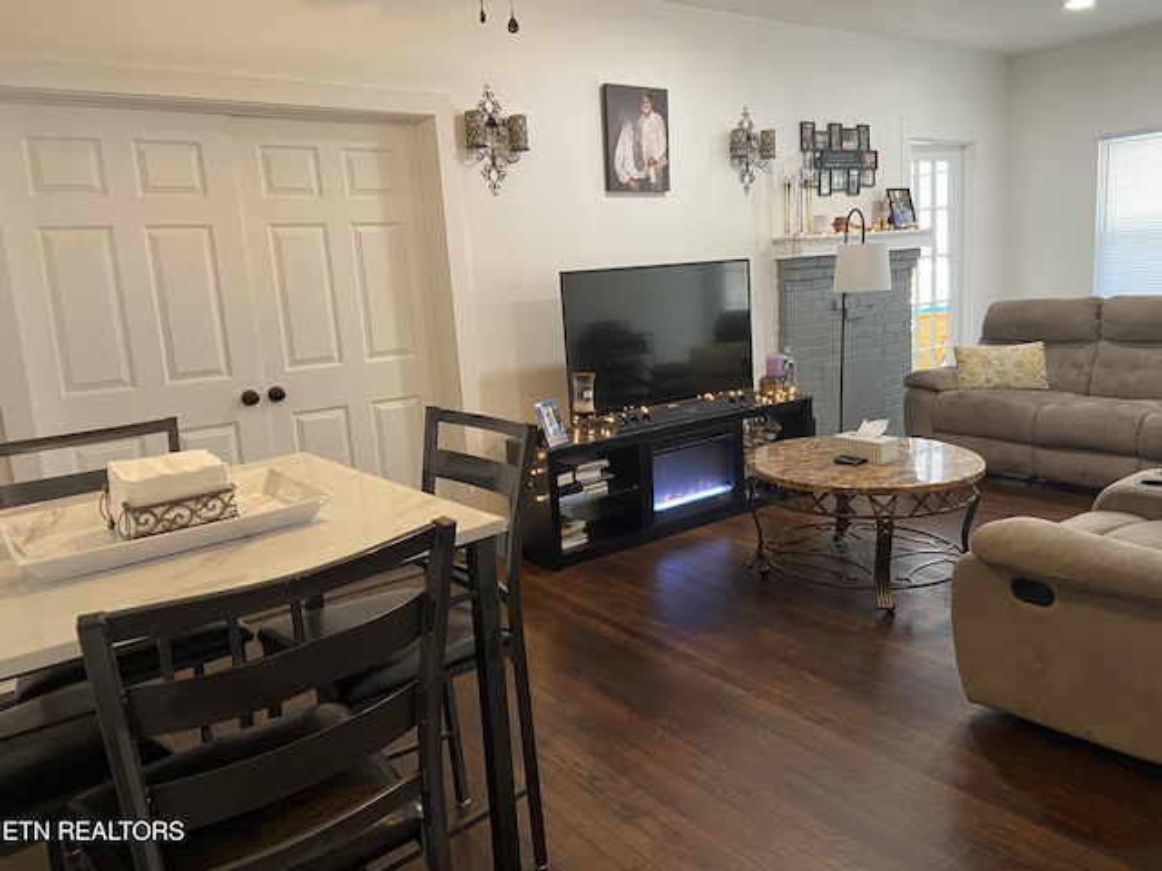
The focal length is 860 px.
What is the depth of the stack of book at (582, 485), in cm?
403.5
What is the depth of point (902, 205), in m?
5.812
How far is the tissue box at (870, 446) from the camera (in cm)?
348.5
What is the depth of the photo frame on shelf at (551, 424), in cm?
389.2
